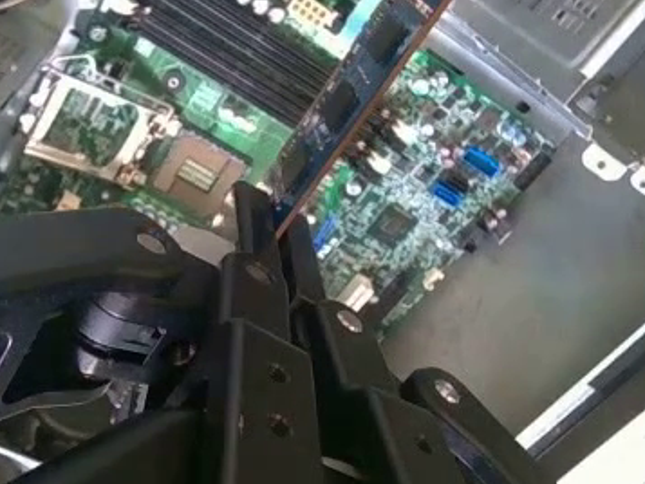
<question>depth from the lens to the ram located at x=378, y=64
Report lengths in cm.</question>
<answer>Roughly 13.7 centimetres.</answer>
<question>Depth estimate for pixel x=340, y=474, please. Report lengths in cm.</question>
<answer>That's 9.0 centimetres.</answer>
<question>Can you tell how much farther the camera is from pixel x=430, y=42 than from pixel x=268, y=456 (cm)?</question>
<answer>Estimated 29.9 centimetres.</answer>
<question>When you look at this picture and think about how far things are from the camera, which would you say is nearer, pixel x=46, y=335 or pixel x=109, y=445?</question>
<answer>Pixel x=109, y=445 is nearer the lens.</answer>
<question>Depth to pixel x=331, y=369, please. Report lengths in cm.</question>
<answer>Somewhere near 10.8 centimetres.</answer>
